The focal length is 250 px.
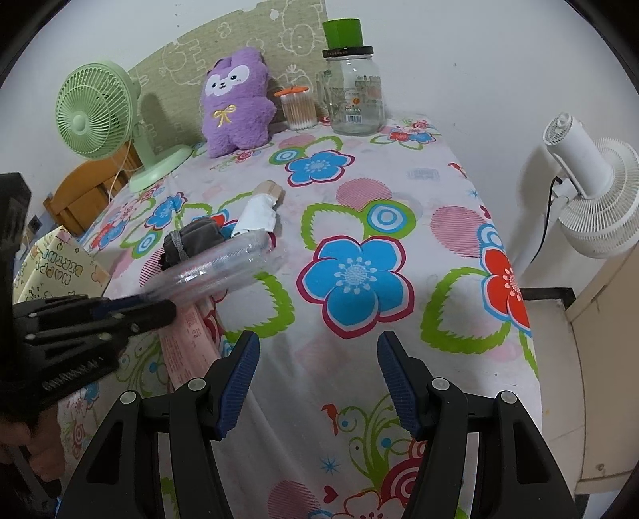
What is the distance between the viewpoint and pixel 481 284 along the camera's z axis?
0.143m

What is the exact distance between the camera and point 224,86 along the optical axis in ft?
0.993

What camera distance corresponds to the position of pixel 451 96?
0.331 meters

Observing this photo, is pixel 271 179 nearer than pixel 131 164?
Yes

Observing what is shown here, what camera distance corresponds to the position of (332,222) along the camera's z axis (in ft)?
0.674

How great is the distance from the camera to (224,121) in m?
0.324

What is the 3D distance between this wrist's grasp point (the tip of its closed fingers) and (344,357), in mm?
18

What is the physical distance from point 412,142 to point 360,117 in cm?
8.1

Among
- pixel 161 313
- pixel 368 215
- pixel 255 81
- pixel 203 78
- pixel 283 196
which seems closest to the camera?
pixel 161 313

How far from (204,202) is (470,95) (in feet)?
1.685

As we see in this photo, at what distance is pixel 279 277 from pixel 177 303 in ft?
0.261

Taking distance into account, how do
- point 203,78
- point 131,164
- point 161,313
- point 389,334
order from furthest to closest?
point 131,164
point 203,78
point 161,313
point 389,334

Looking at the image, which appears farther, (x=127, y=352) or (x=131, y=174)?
(x=131, y=174)

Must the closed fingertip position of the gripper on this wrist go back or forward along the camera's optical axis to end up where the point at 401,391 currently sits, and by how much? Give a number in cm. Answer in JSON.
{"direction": "back", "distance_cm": 4.9}

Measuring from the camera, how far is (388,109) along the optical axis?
1.276ft

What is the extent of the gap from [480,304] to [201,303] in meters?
0.201

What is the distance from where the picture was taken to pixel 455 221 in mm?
184

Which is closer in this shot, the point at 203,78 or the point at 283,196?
the point at 283,196

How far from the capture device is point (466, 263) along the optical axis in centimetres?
15.6

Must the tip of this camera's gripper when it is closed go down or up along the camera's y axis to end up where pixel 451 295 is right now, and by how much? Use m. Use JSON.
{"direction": "up", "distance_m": 0.022}

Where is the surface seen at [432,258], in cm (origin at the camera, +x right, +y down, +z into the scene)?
(8.3, -1.1, 16.5)

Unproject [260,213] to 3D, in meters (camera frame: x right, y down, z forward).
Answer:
(-0.049, -0.051, 0.202)

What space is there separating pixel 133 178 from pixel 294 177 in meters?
0.431

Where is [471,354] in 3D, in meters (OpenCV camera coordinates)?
(0.090, 0.047, 0.117)

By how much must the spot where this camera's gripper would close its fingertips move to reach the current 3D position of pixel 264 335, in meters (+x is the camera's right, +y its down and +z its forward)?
(-0.035, 0.003, 0.021)

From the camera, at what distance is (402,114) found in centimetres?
37.2

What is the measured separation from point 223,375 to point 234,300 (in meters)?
0.097
